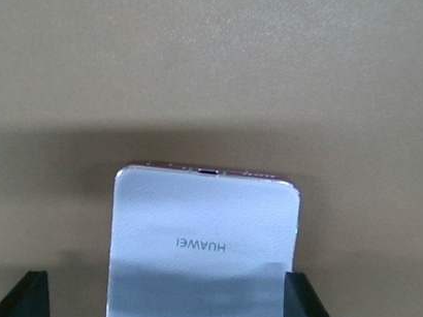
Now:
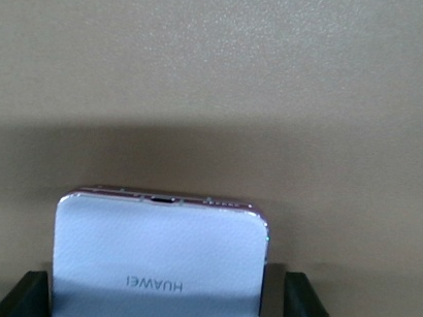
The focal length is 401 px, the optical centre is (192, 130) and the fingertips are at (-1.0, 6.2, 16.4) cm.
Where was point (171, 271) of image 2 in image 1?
[215, 234]
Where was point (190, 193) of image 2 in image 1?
[230, 168]
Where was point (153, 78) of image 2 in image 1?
[197, 67]
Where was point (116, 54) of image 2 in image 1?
[164, 45]
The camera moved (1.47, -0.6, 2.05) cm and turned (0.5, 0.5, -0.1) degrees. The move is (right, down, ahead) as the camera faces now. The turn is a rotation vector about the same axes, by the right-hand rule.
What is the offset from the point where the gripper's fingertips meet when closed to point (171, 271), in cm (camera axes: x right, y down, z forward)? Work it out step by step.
Same point in image 1: (215, 234)
Lens distortion: small
With the camera's turn undone = (215, 234) rotated by (-0.5, -0.5, 0.1) degrees = (211, 238)
Shift in x = 211 − 171 = 40 px
Pixels from centre = 211 − 192 = 19 px
Depth = (focal length × move right − pixels from centre × move ahead) ÷ shift = (401 × 1.47 − 19 × 2.05) ÷ 40 = (589.47 − 38.95) ÷ 40 = 550.52 ÷ 40 = 13.8 cm
Right of the camera = (x − centre x) × depth ÷ focal length = (171 − 192) × 13.8 ÷ 401 = -0.7 cm
Down from the camera = (y − centre y) × depth ÷ focal length = (271 − 130) × 13.8 ÷ 401 = 4.9 cm
From the fingertips = (right, down, depth) − fingertips = (-0.7, 4.9, 13.8) − (-1.0, 6.2, 16.4) = (0.3, -1.3, -2.6) cm
Between the fingers? maybe
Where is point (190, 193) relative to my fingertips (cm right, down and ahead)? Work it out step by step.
Same point in image 1: (230, 168)
Lens distortion: small
With the camera's turn undone = (230, 168) rotated by (-0.5, -0.5, 0.1) degrees = (226, 172)
Shift in x = 226 − 190 = 36 px
Pixels from centre = 226 − 192 = 34 px
Depth = (focal length × move right − pixels from centre × move ahead) ÷ shift = (401 × 1.47 − 34 × 2.05) ÷ 36 = (589.47 − 69.7) ÷ 36 = 519.77 ÷ 36 = 14.4 cm
Right of the camera = (x − centre x) × depth ÷ focal length = (190 − 192) × 14.4 ÷ 401 = -0.1 cm
Down from the camera = (y − centre y) × depth ÷ focal length = (193 − 130) × 14.4 ÷ 401 = 2.3 cm
From the fingertips = (right, down, depth) − fingertips = (-0.1, 2.3, 14.4) − (-1.0, 6.2, 16.4) = (0.9, -3.9, -2.0) cm
Between the fingers? no
